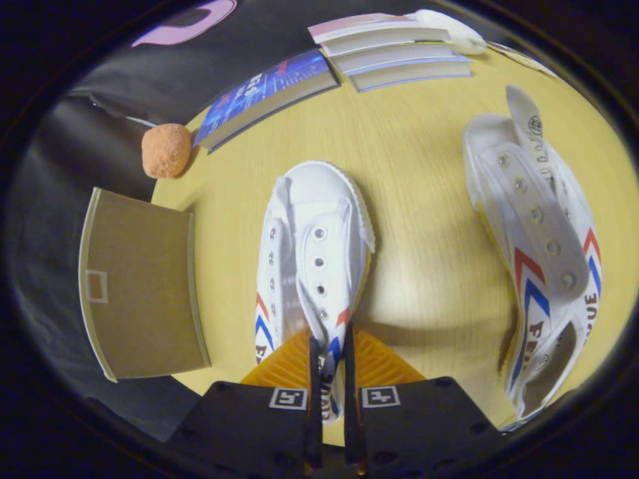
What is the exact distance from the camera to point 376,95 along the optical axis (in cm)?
19.3

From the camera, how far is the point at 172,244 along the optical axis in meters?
0.266

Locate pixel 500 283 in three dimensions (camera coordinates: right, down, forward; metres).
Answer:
(0.131, 0.035, 0.116)

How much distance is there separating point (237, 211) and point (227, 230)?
31mm

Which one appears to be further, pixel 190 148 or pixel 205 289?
pixel 190 148

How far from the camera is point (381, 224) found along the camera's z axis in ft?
0.561

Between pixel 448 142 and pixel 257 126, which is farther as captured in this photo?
pixel 257 126

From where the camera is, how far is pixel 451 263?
13.9cm

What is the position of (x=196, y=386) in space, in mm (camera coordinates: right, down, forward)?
(-234, 302, 260)

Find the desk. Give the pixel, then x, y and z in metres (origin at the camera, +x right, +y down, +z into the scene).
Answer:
(421, 199), at (0.080, -0.037, 0.158)

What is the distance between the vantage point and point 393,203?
0.168 meters

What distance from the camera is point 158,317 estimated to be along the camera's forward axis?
0.700ft

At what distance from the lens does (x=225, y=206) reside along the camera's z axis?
271 millimetres

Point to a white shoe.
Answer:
[311,266]

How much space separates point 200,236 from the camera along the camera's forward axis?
29.0cm

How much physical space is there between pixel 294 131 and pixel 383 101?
4.48 inches

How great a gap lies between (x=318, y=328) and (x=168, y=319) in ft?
0.788

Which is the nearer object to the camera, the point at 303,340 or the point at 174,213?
the point at 303,340

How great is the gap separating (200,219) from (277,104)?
227mm
